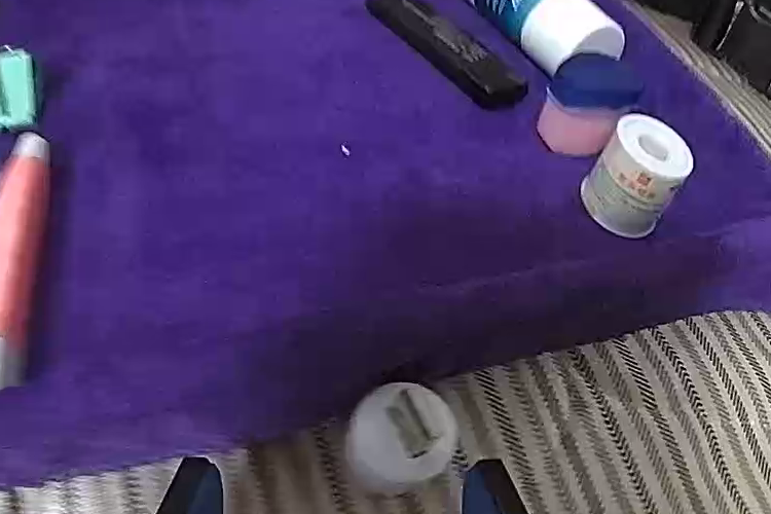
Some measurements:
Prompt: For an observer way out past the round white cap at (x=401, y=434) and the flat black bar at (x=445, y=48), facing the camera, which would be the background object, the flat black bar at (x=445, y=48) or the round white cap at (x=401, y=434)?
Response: the round white cap

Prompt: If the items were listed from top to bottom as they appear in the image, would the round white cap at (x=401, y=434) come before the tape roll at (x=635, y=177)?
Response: no

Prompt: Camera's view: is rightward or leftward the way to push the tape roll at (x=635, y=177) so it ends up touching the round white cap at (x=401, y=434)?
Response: leftward

